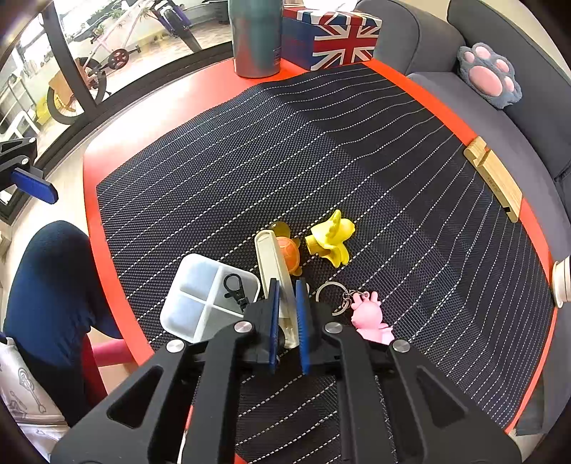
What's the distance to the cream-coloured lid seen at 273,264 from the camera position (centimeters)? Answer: 13.1cm
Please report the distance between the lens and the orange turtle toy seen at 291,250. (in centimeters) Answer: 14.6cm
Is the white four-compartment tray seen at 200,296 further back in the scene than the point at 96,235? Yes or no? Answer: no
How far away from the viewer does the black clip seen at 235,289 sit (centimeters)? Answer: 13.6cm
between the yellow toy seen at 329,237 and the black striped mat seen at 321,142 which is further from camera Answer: the black striped mat
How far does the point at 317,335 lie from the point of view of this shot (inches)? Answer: 3.1in
